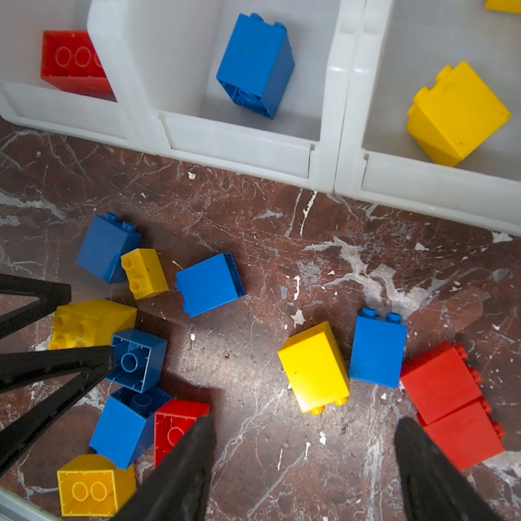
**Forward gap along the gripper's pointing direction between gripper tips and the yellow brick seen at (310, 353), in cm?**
Around 7.3 cm.

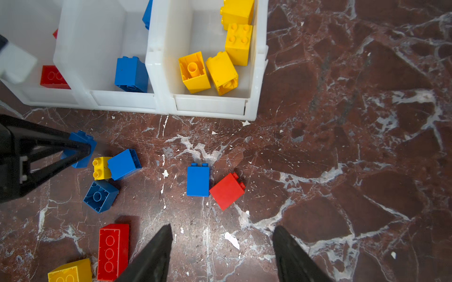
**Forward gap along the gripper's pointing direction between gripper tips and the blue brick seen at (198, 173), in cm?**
Around 11.8 cm.

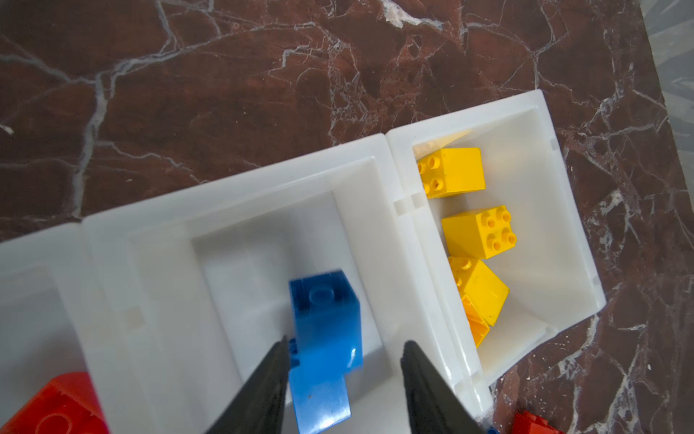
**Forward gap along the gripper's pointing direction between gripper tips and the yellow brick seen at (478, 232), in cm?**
Around 9.5 cm.

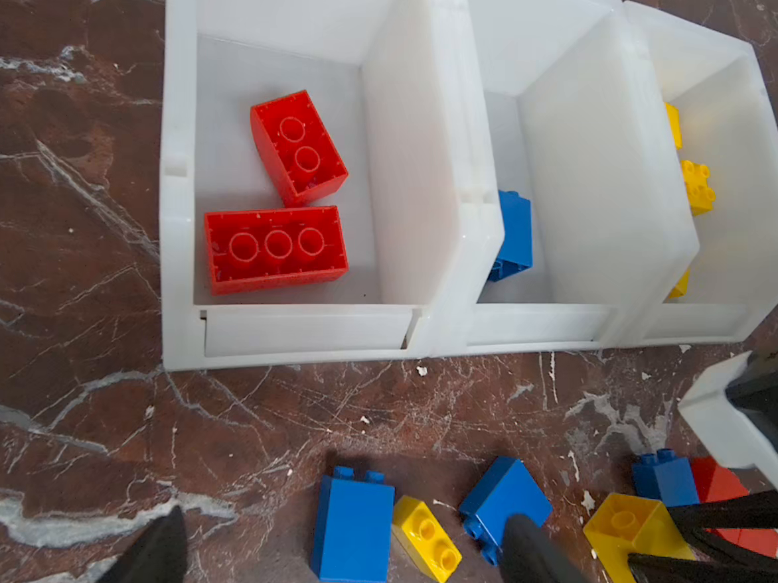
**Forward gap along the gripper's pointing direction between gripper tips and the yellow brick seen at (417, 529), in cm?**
Around 7.0 cm.

